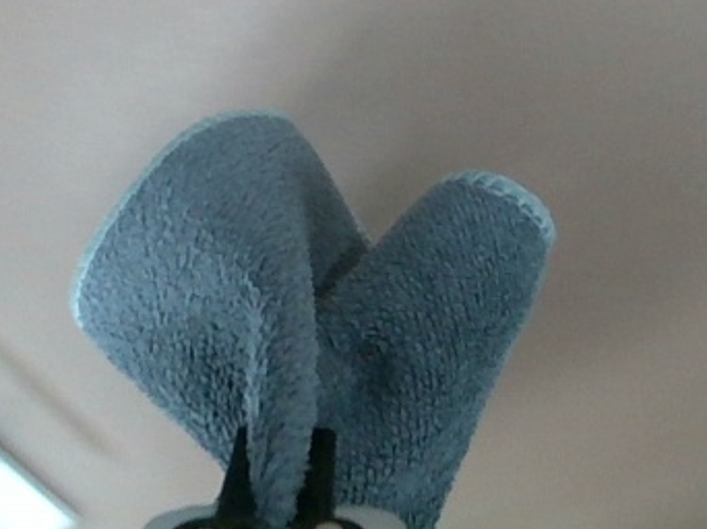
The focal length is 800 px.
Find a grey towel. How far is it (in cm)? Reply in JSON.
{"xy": [236, 290], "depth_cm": 16.0}
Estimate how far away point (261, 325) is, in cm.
15.2
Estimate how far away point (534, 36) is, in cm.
47.3
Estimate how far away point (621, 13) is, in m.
0.454
